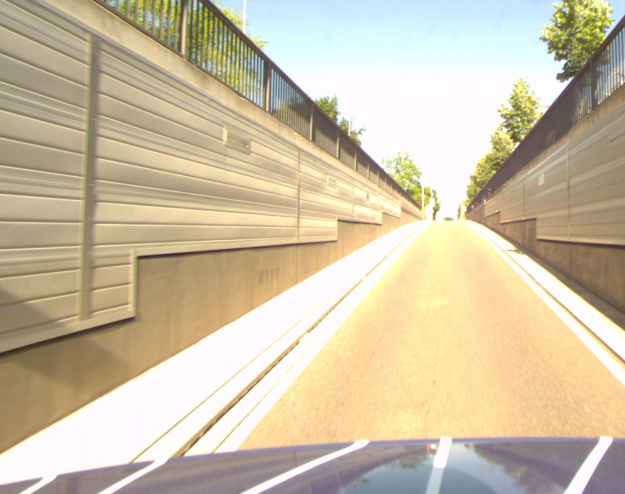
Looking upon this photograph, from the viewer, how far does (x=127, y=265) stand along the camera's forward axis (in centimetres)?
467

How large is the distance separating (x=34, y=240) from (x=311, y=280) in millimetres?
6338

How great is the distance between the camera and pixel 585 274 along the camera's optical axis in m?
6.50

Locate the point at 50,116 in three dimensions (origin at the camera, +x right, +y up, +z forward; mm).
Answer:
(-1705, 929, 3852)

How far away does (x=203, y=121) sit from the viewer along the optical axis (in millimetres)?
5735

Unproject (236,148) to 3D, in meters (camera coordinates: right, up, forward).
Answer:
(-0.87, 1.29, 6.54)

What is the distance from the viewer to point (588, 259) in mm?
6393

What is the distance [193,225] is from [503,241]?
13.3 meters

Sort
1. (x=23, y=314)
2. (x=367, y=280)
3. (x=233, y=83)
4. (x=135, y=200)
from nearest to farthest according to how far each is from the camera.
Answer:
1. (x=23, y=314)
2. (x=135, y=200)
3. (x=233, y=83)
4. (x=367, y=280)

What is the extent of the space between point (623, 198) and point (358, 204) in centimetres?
976

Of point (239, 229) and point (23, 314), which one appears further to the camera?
point (239, 229)

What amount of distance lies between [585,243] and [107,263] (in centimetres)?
602

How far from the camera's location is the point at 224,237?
6251 millimetres

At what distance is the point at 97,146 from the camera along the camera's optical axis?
4.29 meters

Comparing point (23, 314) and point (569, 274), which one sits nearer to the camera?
point (23, 314)

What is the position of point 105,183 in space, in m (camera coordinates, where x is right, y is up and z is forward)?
(-1.54, 0.53, 4.38)

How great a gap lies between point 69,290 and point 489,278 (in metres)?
7.44

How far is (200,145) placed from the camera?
5674mm

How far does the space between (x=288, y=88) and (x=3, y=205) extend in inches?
240

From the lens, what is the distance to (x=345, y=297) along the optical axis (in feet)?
27.5

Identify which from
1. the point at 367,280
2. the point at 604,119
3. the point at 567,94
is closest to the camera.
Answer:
the point at 604,119

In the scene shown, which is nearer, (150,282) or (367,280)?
(150,282)

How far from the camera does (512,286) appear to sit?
8.18 meters
